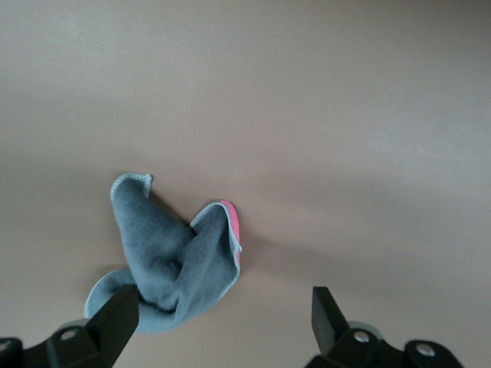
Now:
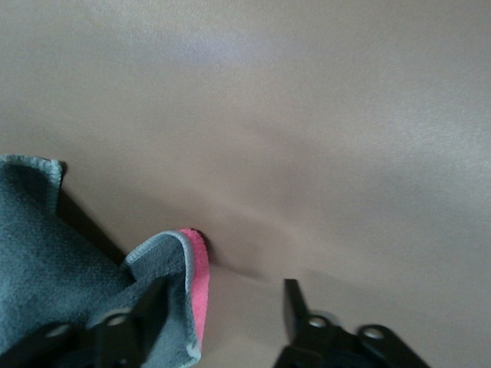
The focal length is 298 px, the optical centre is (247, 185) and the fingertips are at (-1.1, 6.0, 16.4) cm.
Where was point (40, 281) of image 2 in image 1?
[156, 234]
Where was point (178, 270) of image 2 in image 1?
[222, 222]
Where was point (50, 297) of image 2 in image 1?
[160, 242]
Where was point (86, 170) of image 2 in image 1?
[164, 177]
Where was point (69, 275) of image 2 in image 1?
[168, 231]
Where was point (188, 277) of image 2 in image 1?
[229, 223]
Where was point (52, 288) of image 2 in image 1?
[161, 237]
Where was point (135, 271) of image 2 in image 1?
[196, 230]
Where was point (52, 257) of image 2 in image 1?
[159, 221]
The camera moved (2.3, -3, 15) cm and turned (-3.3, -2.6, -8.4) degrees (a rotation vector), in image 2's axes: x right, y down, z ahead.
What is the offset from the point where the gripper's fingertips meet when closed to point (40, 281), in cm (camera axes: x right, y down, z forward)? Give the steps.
Same point in image 1: (156, 234)
Lens distortion: small
Corrected for the turn = (156, 234) rotated by (3.3, 2.6, 8.4) degrees = (166, 204)
Parallax in x = 166 - 40 = 126 px
Pixels from centre = 166 - 247 = -81 px
Depth = (focal length · move right - pixels from centre · move ahead) / parallax = (298 · 2.3 - (-81) · 15) / 126 = (685.4 - (-1215)) / 126 = 1900.4 / 126 = 15.1 cm
Right of the camera ≈ -10.6 cm
Down from the camera ≈ 5.0 cm
From the fingertips = (right, down, depth) - fingertips = (-10.6, 5.0, 15.1) - (-1.1, 6.0, 16.4) = (-9.5, -1.0, -1.3) cm
Between the fingers? no
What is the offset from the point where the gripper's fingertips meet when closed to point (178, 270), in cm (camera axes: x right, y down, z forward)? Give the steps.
Same point in image 1: (222, 222)
Lens distortion: small
Corrected for the turn = (222, 222) rotated by (3.3, 2.6, 8.4) degrees = (232, 202)
Parallax in y = 202 - 270 = -68 px
Pixels from centre = 202 - 185 = 17 px
Depth = (focal length · move down - pixels from centre · move ahead) / parallax = (298 · (-3) - 17 · 15) / (-68) = (-894 - 255) / (-68) = -1149 / (-68) = 16.9 cm
Right of the camera = (x - centre x) · depth / focal length = (178 - 247) · 16.9 / 298 = -3.9 cm
Down from the camera = (y - centre y) · depth / focal length = (270 - 185) · 16.9 / 298 = 4.8 cm
From the fingertips = (right, down, depth) - fingertips = (-3.9, 4.8, 16.9) - (-1.1, 6.0, 16.4) = (-2.8, -1.2, 0.5) cm
Between the fingers? maybe
